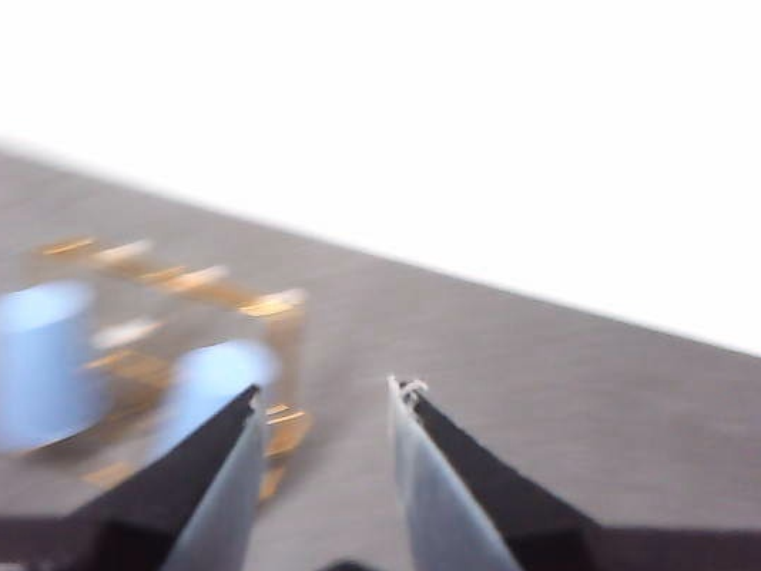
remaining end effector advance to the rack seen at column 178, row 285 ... 360 millimetres.
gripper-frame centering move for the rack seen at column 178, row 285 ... Left by 127 millimetres, down by 120 millimetres.
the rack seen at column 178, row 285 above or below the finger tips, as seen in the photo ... Above.
